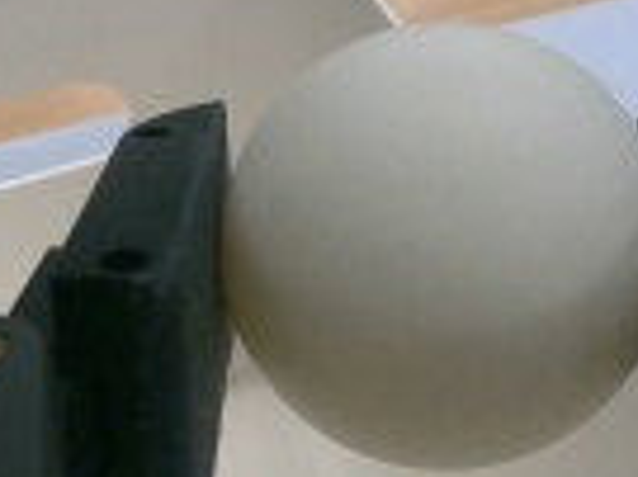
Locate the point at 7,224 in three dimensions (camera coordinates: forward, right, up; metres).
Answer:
(0.269, -0.080, 0.003)

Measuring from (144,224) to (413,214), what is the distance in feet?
0.078

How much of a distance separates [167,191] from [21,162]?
1.060 ft

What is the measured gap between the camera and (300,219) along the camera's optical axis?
0.097m

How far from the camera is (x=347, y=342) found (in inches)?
3.74

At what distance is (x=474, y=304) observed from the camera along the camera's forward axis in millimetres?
92

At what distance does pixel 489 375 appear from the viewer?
0.094 metres

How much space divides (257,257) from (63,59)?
0.524 ft

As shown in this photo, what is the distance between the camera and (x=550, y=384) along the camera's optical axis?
0.313ft

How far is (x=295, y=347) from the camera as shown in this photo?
3.89 inches

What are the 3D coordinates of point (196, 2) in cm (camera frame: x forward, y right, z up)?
(24.0, -2.8, 5.4)

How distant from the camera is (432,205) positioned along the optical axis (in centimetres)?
9.2

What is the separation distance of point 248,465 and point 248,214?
0.673 feet

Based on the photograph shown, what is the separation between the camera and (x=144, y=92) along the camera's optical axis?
0.254 meters

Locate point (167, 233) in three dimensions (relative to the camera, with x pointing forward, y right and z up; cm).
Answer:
(8.5, -1.2, 0.0)

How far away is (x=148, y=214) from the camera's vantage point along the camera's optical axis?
0.088 meters
